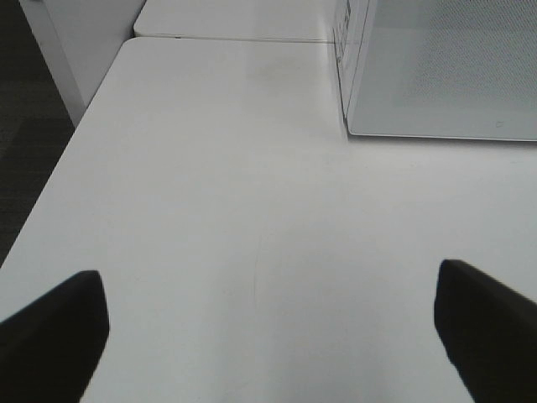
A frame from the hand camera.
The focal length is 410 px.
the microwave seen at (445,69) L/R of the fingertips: Right.
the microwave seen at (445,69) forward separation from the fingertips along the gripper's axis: 35.9cm.
